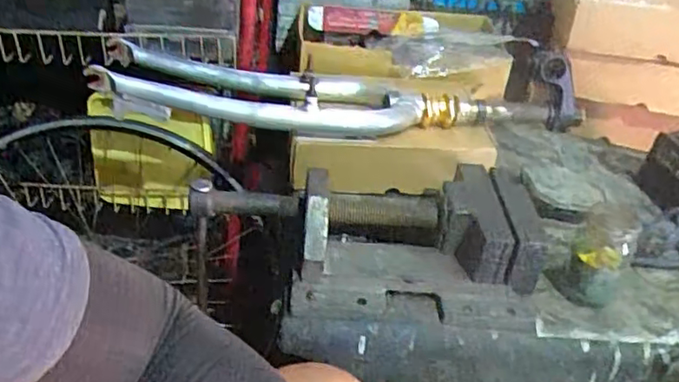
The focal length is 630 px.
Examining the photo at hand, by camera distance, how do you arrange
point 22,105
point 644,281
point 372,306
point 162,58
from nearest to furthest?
point 372,306 → point 644,281 → point 162,58 → point 22,105

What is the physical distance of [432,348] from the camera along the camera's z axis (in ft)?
2.122

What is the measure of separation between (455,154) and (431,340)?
0.261m

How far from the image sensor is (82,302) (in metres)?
0.347

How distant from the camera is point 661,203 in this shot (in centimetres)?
85.7

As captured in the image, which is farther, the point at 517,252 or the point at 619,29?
the point at 619,29

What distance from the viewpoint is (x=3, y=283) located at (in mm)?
306

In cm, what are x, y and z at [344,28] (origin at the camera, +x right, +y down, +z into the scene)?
(0.8, -27.7, 107.4)

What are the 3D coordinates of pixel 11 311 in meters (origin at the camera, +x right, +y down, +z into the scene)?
(-0.162, 0.059, 0.311)

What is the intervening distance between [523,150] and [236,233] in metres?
0.474

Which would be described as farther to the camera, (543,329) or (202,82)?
(202,82)

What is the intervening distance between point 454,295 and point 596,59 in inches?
19.02

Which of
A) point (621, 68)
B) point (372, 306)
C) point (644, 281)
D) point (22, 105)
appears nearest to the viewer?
point (372, 306)

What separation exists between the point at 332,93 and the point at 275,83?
7.8 centimetres

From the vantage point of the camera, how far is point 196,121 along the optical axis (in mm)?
991

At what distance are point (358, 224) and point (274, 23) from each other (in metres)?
0.577

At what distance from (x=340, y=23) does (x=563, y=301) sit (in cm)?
60.4

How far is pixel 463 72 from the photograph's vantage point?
3.108 feet

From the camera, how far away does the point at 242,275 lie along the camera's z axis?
104.6 centimetres

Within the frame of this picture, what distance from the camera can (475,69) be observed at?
0.935 metres

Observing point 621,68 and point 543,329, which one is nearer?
point 543,329

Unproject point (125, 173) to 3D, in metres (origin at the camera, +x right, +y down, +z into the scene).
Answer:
(-0.351, -0.029, 1.036)

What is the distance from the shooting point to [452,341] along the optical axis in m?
0.643
